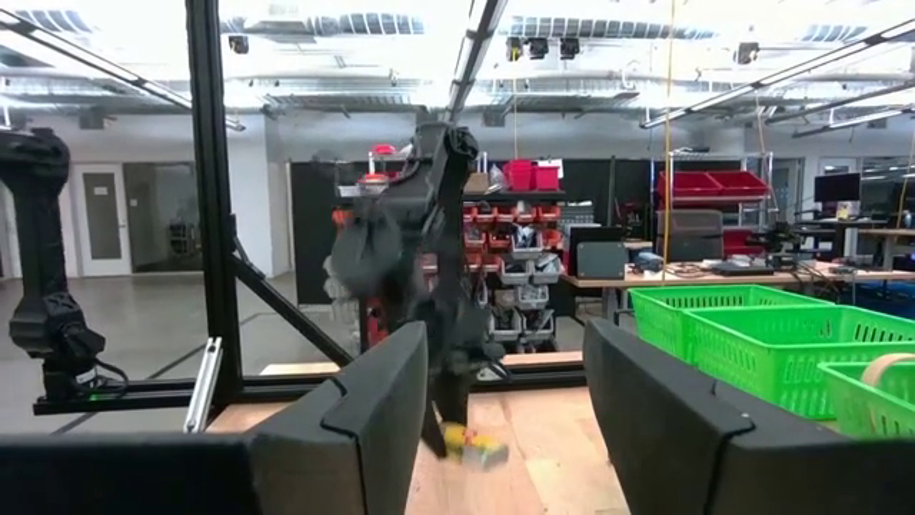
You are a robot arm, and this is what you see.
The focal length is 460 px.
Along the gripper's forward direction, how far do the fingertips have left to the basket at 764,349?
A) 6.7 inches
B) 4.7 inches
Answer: A
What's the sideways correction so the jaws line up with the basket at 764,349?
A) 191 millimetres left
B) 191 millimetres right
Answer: B
